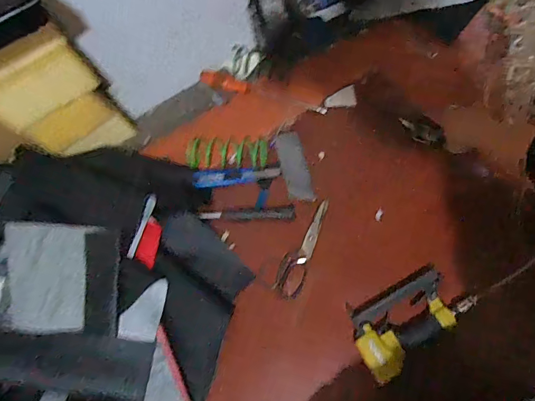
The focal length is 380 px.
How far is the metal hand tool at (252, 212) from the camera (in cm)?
69.3
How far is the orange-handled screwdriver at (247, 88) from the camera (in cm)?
78.0
